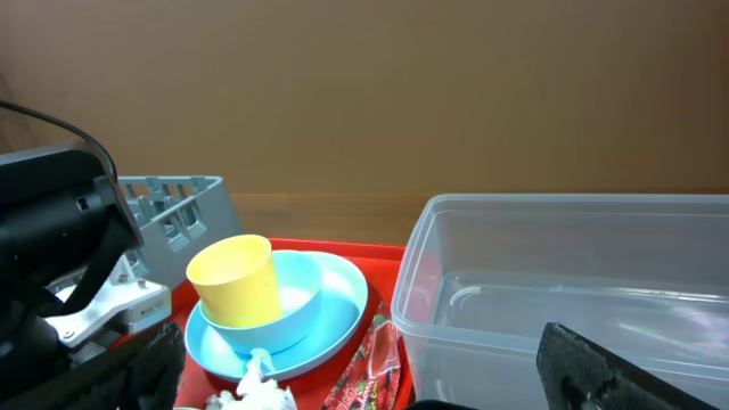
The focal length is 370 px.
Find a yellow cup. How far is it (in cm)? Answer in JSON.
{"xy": [234, 296], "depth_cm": 30.3}
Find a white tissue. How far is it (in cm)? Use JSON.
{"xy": [267, 393], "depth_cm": 26.8}
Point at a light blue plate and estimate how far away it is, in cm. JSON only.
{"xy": [211, 352], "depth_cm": 33.7}
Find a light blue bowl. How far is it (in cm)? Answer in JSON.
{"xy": [277, 335], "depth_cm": 31.2}
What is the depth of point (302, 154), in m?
0.673
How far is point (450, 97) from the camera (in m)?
0.556
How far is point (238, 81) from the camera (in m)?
0.640
